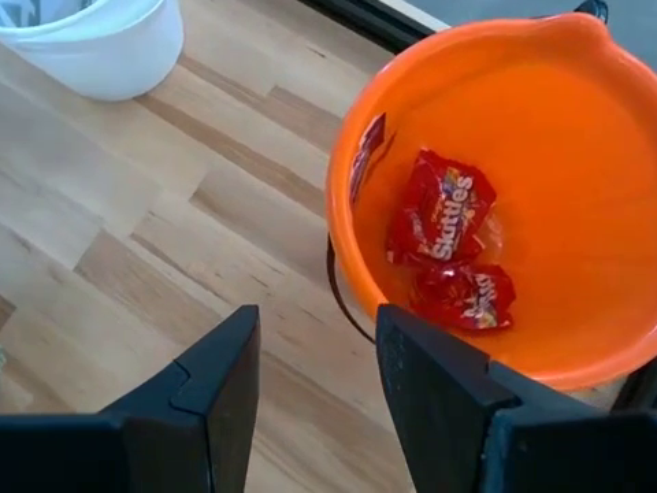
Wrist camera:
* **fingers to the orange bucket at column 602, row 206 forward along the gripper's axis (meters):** 0.134
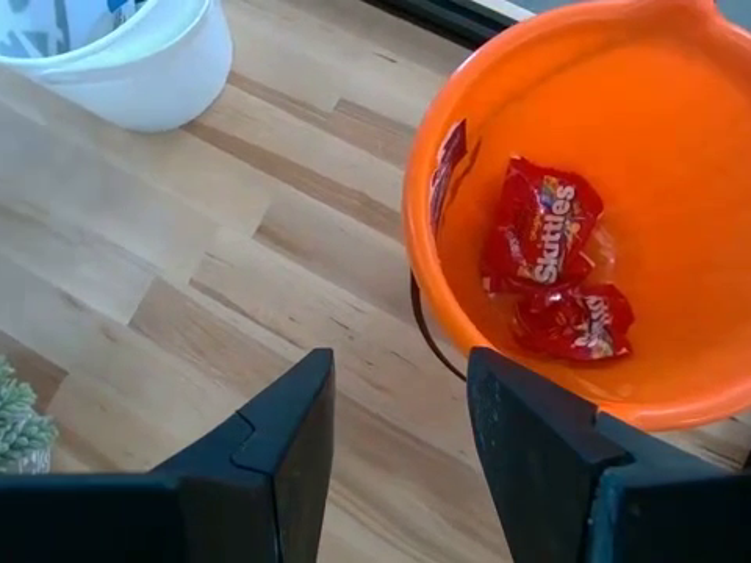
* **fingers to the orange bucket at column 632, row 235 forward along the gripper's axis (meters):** 0.190
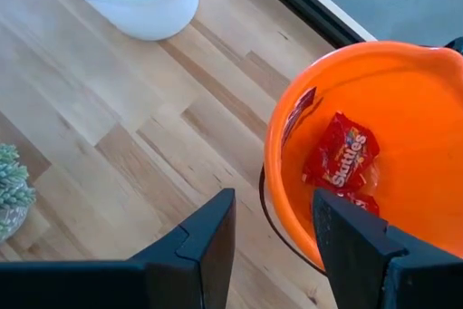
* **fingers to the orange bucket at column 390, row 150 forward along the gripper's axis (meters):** 0.186
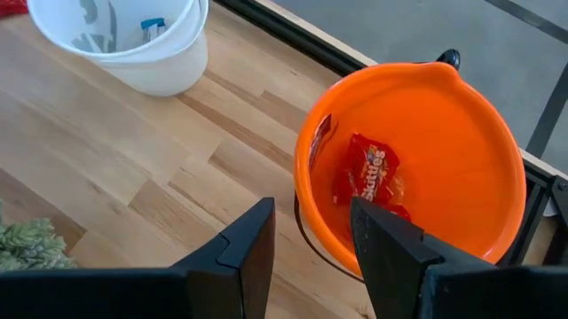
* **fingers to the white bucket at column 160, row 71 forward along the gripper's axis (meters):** 0.197
